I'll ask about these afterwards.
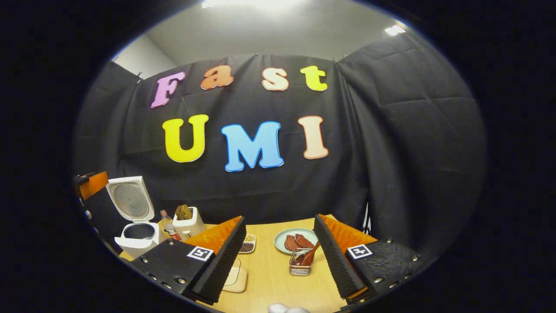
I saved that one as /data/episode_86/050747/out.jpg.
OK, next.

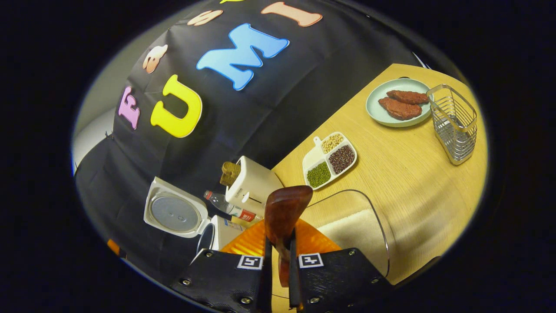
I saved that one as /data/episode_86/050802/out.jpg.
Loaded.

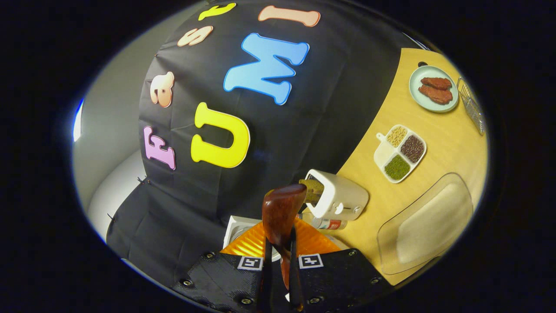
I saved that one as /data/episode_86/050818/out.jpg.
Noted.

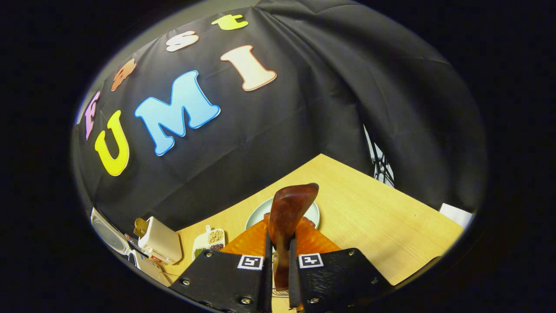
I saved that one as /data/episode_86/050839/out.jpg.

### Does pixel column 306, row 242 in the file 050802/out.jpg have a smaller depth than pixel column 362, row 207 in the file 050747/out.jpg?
Yes.

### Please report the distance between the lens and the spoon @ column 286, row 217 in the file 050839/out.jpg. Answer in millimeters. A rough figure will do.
87 millimeters.

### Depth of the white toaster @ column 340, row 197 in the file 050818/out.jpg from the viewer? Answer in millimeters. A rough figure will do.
333 millimeters.

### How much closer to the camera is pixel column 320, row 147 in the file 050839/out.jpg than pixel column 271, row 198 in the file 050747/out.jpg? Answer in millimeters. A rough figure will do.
133 millimeters.

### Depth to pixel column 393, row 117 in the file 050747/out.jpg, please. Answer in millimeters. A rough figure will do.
545 millimeters.

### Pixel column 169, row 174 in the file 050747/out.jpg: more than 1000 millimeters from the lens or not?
No.

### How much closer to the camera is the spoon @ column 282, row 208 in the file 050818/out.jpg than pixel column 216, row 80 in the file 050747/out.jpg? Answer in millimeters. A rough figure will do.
627 millimeters.

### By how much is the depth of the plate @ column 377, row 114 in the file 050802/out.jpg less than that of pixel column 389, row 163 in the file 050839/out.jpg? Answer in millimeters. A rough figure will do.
231 millimeters.

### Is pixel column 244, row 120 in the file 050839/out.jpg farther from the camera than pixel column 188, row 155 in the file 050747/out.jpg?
No.

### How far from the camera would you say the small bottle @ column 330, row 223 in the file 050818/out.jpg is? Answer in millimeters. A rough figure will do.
390 millimeters.

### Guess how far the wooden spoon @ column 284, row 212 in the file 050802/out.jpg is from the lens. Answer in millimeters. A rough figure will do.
83 millimeters.

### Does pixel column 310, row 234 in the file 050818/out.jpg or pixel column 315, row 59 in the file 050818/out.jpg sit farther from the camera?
Pixel column 315, row 59 in the file 050818/out.jpg.

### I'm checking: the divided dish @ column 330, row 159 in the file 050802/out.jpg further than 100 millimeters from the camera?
Yes.

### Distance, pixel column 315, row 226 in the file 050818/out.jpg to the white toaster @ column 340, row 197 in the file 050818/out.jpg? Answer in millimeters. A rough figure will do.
145 millimeters.

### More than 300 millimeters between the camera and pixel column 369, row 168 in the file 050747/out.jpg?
Yes.

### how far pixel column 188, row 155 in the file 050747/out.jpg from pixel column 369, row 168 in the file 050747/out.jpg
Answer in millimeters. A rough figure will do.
1070 millimeters.

